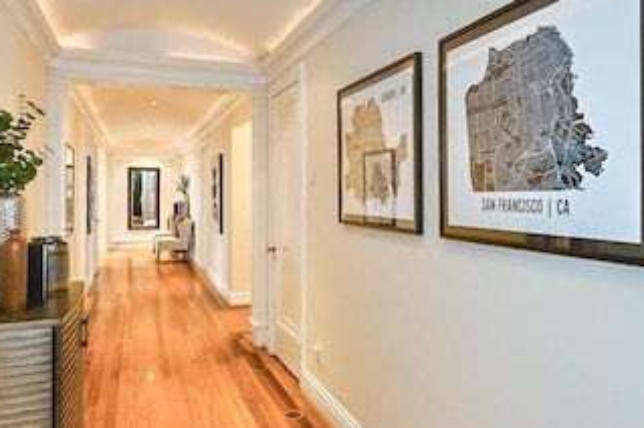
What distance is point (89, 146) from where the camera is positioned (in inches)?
298

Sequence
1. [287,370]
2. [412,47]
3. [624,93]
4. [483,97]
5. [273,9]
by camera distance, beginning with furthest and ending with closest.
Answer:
[287,370] → [273,9] → [412,47] → [483,97] → [624,93]

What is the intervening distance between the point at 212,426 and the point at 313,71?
2257mm

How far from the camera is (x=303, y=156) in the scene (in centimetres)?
359

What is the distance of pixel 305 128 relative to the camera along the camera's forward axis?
3550mm

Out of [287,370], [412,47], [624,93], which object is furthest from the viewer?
[287,370]

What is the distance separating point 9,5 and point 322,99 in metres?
1.70

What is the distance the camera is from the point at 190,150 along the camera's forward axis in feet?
34.5

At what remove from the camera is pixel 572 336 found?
1.40 metres

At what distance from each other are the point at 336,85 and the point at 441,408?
6.06 feet

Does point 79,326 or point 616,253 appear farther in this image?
point 79,326

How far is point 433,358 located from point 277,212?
8.29ft

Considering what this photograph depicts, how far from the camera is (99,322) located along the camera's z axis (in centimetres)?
567

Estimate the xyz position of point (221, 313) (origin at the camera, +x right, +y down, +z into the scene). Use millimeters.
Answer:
(-1130, 1130, 6084)

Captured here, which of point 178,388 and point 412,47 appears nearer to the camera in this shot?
point 412,47

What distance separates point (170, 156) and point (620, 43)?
12919 millimetres

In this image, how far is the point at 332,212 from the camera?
3.16 metres

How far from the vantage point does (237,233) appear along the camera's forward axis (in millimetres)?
6588

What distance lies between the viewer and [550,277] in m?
1.47

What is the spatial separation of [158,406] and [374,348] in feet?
5.45

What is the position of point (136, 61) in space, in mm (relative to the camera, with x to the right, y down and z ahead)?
(-1398, -1164, 4054)

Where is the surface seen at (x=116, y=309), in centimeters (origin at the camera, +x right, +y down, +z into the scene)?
(-235, 109, 621)

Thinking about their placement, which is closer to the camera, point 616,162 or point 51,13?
point 616,162
